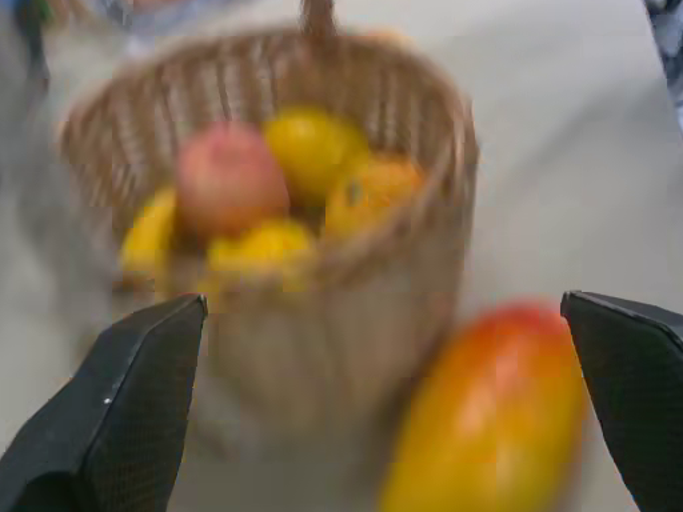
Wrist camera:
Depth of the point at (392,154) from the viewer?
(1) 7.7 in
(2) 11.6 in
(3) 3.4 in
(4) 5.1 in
2
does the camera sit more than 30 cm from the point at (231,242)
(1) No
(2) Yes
1
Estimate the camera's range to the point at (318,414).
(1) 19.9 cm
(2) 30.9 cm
1
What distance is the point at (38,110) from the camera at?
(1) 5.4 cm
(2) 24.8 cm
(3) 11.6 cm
3
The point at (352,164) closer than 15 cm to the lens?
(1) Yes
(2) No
2
